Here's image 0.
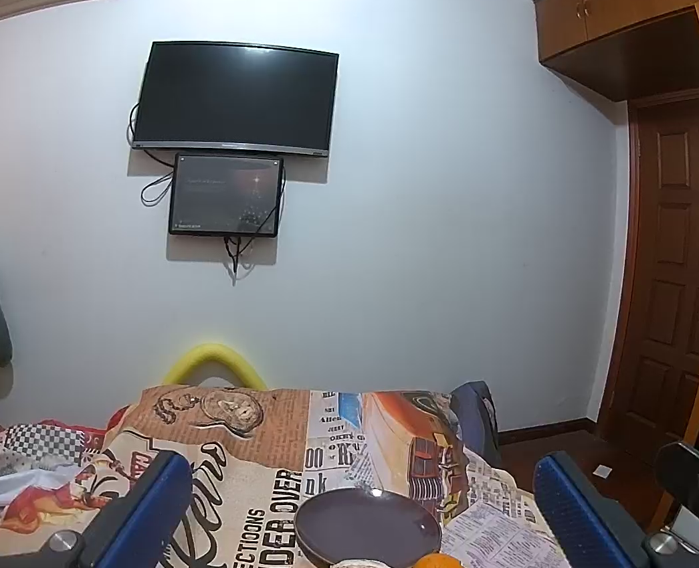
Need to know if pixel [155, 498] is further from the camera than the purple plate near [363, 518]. No.
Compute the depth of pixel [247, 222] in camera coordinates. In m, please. 1.41 m.
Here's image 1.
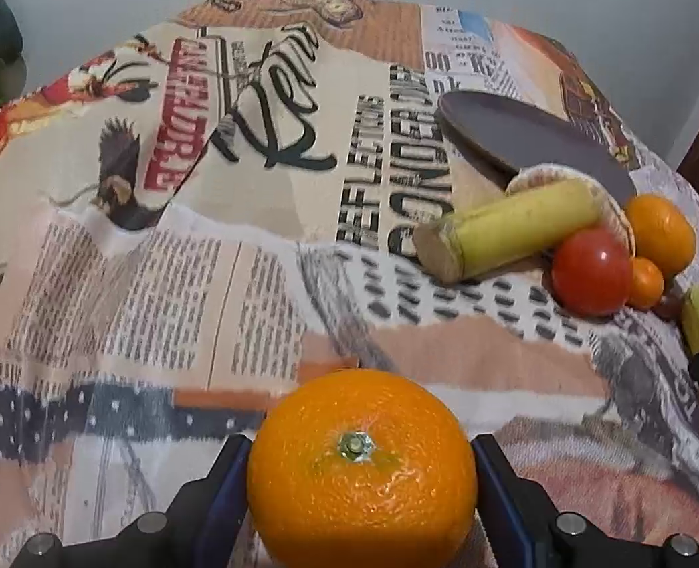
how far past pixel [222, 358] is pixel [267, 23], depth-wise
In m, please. 0.26 m.
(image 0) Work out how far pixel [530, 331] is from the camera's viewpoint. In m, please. 1.90 m.
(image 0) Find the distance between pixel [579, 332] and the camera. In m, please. 2.01 m.
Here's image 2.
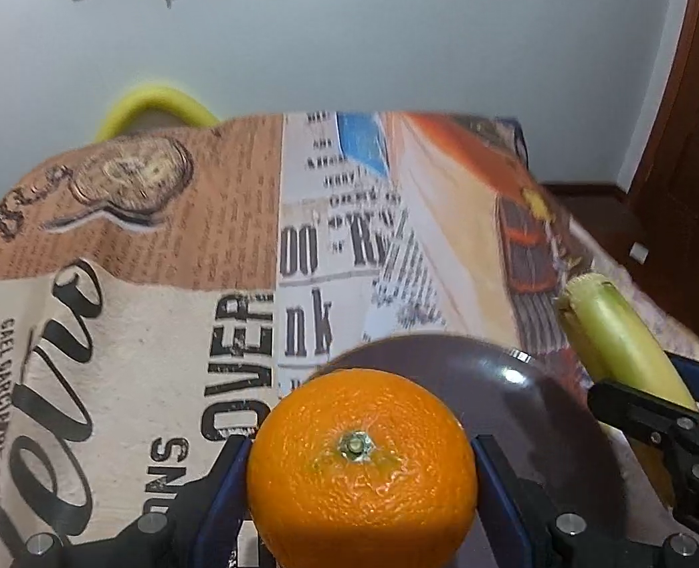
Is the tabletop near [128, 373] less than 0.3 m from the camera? Yes.
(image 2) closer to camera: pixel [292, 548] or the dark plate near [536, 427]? Pixel [292, 548].
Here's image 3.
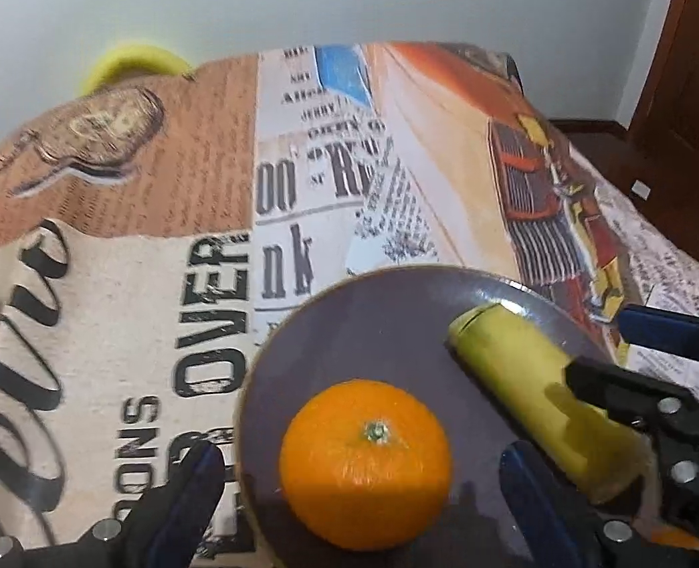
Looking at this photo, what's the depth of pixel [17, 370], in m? 0.17 m.
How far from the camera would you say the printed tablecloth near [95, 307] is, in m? 0.22 m.
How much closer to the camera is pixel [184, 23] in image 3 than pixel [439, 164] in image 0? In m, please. 0.82 m.
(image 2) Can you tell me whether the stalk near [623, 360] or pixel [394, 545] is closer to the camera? Pixel [394, 545].
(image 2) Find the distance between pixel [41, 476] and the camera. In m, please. 0.16 m.
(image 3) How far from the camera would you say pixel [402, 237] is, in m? 0.27 m.
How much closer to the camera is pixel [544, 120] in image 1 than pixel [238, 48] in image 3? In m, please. 0.60 m.
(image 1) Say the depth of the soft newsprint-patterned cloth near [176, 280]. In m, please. 0.17 m.
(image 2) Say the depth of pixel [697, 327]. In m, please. 1.18 m.
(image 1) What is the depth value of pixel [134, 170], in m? 0.23 m.
